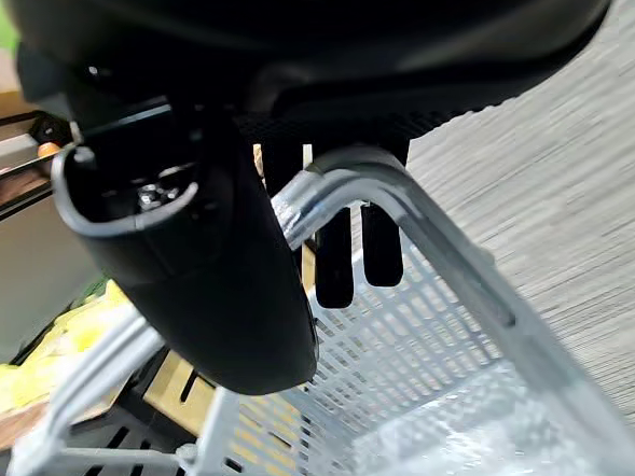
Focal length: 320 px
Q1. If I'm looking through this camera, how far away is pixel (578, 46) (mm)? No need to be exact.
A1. 56

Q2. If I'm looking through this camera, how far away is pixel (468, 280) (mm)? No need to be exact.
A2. 85

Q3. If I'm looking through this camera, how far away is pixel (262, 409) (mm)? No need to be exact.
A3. 326

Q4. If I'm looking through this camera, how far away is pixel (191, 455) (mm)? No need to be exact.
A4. 224

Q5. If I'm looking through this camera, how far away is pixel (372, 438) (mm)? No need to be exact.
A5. 352

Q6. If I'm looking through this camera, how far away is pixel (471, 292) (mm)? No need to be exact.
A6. 85

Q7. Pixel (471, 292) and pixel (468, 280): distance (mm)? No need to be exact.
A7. 3

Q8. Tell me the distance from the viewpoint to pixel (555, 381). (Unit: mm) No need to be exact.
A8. 85

